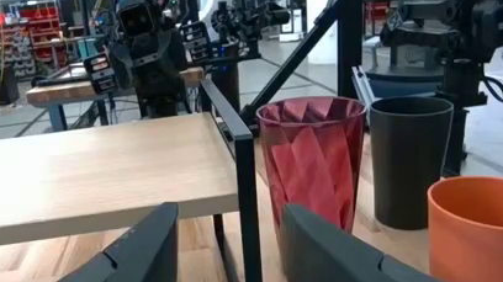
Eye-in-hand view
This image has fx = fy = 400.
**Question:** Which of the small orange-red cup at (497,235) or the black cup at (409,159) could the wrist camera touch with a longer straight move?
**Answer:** the black cup

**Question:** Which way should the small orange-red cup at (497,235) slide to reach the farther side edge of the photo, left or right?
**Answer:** left

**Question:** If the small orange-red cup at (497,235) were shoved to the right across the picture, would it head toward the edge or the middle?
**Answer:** the edge

